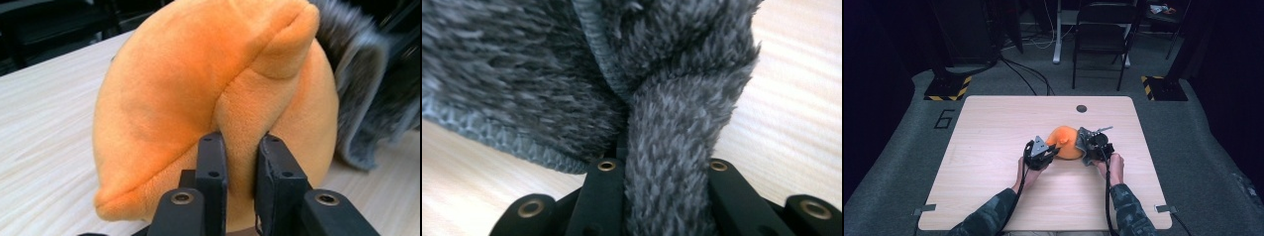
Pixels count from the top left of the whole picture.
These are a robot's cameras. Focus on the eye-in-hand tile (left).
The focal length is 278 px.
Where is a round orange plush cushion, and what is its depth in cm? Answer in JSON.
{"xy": [213, 98], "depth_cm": 9.9}
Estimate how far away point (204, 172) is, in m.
0.078
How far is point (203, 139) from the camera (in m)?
0.097
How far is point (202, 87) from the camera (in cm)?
9.8
